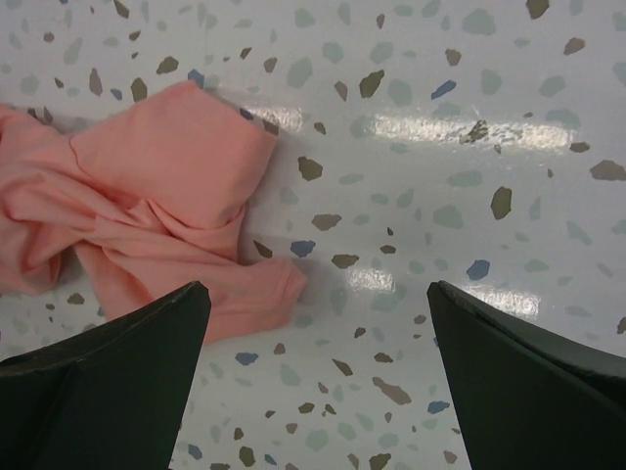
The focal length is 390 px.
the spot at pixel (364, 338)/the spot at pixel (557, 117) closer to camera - the spot at pixel (557, 117)
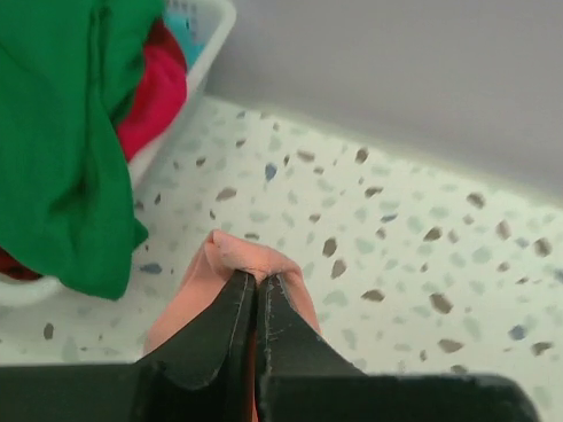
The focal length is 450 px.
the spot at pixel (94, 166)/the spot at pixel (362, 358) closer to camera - the spot at pixel (94, 166)
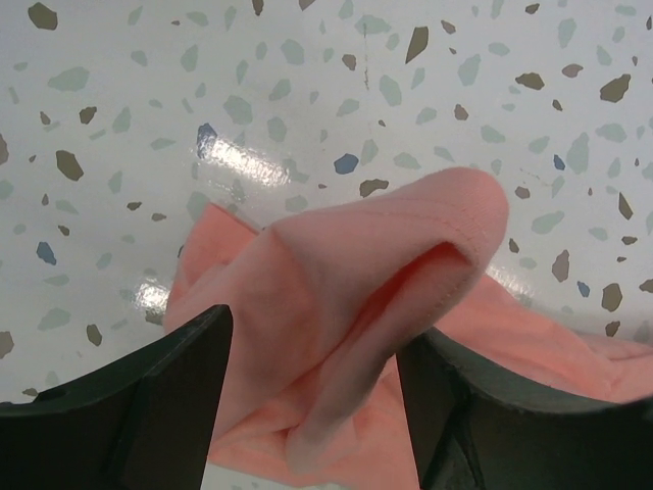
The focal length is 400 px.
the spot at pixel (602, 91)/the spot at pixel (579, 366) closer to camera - the spot at pixel (579, 366)
